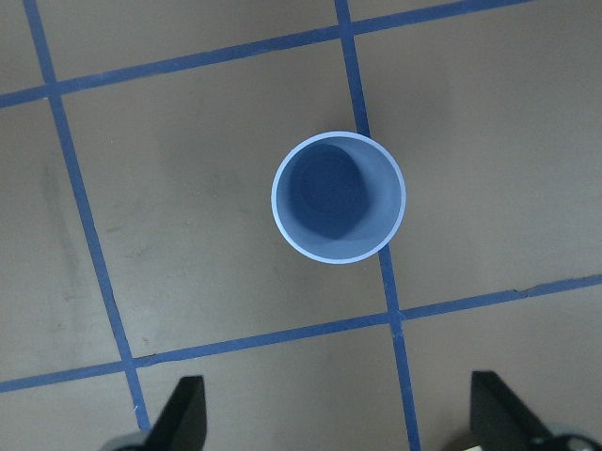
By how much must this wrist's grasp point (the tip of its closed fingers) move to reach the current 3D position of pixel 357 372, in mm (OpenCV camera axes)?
(37, 73, 228)

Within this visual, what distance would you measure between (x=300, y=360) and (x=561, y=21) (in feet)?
1.144

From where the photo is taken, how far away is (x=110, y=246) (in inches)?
14.50

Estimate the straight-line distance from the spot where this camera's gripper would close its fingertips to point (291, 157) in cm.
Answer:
13.6

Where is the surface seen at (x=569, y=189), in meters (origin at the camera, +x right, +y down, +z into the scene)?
(0.221, -0.030, 0.361)

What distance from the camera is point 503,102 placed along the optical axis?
34.9 cm

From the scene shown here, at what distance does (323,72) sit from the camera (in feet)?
1.132

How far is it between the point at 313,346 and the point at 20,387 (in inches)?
10.47

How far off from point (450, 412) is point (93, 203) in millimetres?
361

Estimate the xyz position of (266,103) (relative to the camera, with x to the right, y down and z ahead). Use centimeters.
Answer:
(-2.9, -9.7, 34.9)

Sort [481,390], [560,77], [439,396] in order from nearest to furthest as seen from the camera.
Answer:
[481,390] < [560,77] < [439,396]

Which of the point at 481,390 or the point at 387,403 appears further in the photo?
the point at 387,403

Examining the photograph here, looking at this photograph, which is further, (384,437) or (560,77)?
(384,437)

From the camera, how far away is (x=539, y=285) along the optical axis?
1.232 feet

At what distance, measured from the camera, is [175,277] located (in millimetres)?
373

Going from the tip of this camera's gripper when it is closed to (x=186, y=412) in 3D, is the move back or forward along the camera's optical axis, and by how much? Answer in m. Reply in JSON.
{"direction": "back", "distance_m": 0.038}

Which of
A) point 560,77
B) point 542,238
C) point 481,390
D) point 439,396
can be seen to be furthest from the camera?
point 439,396

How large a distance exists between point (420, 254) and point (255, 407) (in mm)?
201

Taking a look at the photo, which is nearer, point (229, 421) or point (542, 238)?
point (542, 238)

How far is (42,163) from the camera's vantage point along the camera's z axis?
0.356 metres

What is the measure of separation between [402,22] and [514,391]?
0.332 metres

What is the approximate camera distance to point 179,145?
0.354 m

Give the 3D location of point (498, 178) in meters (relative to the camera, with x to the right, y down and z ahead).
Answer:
(0.160, -0.038, 0.360)

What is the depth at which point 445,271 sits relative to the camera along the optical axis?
373mm

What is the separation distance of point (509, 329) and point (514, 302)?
0.99 inches

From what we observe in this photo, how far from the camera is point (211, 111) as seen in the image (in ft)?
1.147

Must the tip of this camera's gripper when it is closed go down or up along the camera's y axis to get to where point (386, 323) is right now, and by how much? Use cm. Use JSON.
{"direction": "down", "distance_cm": 2.8}
